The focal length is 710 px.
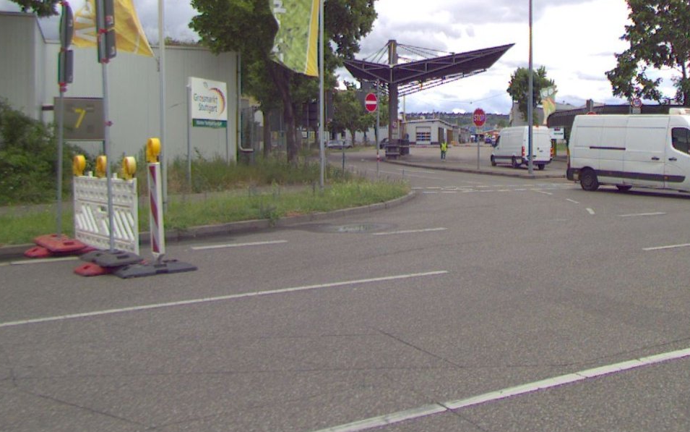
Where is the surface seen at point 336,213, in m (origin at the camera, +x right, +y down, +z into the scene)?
(-0.15, -0.06, 14.21)

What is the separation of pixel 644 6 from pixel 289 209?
37.6 meters

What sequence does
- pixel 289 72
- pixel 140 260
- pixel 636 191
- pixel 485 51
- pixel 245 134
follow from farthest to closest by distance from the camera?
1. pixel 485 51
2. pixel 289 72
3. pixel 245 134
4. pixel 636 191
5. pixel 140 260

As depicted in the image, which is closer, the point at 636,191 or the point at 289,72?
the point at 636,191

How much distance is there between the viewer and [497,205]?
15173 millimetres

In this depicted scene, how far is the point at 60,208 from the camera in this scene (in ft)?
42.1

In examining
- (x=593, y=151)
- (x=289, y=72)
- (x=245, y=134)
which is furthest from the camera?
(x=289, y=72)

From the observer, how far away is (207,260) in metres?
8.88

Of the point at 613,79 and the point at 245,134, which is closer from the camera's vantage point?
the point at 245,134

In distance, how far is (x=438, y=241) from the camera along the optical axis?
10.2 m

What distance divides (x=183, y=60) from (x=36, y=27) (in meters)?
4.77

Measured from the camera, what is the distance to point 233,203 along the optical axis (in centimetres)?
1367

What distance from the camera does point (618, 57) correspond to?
43234mm

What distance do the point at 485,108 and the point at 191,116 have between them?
1956cm

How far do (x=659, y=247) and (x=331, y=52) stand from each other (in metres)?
14.9

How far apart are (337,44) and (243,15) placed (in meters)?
4.49

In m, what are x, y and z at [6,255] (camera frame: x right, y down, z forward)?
(-4.38, 0.46, 9.68)

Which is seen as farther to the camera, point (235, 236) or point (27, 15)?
point (27, 15)

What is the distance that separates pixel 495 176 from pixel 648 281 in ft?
60.4

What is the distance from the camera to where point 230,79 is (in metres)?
24.7

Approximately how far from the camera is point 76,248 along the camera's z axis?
905 cm

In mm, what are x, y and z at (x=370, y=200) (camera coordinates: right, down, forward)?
(583, -330, 15876)

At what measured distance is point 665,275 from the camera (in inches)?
298
